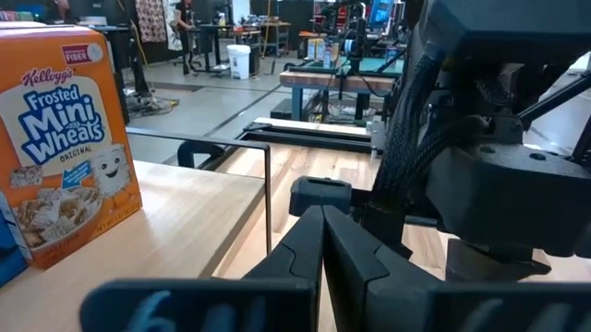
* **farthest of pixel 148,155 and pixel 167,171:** Pixel 148,155
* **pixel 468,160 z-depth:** 0.133 meters
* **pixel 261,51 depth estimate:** 6.386 meters
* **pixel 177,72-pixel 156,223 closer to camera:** Pixel 156,223
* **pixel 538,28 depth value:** 0.108 meters
